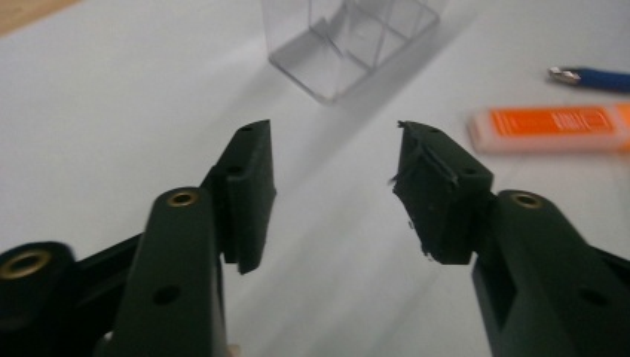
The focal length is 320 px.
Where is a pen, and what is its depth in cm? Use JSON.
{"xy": [575, 76], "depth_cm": 20.6}
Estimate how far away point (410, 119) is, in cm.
19.5
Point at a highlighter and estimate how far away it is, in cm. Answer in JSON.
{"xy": [584, 128], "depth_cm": 17.5}
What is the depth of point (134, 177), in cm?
17.0
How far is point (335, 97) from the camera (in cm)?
19.8
